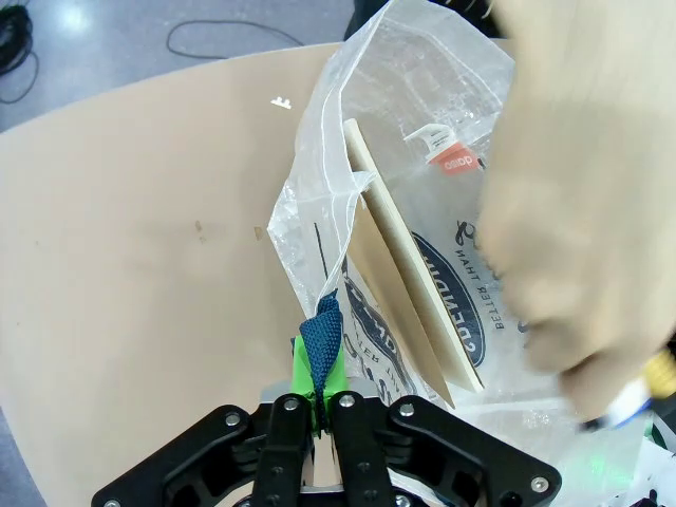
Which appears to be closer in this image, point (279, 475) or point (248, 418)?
point (279, 475)

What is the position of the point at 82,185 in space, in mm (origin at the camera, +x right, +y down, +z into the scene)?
(-267, -77, 335)

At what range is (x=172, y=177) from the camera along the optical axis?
1.158ft

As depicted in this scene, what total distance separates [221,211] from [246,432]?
294 mm

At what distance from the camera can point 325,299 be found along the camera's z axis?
13.5cm

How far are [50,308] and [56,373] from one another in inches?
2.81

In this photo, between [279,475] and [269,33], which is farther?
[269,33]

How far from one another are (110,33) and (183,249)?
1.40 meters

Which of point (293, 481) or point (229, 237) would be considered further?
point (229, 237)

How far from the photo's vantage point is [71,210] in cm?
33.3

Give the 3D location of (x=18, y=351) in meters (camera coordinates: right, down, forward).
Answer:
(-0.362, 0.105, 0.317)

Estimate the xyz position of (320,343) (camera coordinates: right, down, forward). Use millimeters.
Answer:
(-6, 28, 126)

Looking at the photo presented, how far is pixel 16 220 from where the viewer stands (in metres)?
0.32

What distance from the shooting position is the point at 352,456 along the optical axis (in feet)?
0.27

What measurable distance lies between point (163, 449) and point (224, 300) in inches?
11.09

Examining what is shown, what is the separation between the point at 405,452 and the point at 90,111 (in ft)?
1.42

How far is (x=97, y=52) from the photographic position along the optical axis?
3.708ft

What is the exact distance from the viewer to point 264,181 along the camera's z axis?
1.209ft

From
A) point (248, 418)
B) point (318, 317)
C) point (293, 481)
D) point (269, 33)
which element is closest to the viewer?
point (293, 481)

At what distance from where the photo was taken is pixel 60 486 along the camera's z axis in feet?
1.04

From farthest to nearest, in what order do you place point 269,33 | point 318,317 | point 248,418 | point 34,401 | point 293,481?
point 269,33 > point 34,401 > point 318,317 > point 248,418 > point 293,481

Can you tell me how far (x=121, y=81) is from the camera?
1.15 m
